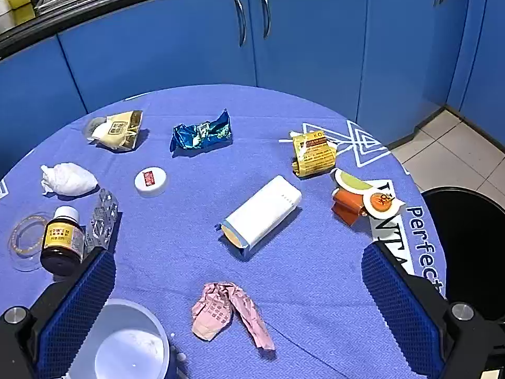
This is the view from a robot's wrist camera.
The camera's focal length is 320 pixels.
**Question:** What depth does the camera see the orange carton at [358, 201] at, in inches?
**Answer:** 11.1 inches

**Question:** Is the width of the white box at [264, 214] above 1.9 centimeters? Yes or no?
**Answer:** yes

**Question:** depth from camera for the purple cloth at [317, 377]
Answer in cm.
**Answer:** 19.9 centimeters

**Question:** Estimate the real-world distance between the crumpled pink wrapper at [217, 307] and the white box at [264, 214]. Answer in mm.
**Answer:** 96 millimeters

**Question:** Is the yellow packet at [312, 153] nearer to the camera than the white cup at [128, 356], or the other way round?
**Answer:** the white cup

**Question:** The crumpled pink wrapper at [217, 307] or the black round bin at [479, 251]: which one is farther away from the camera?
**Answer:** the black round bin

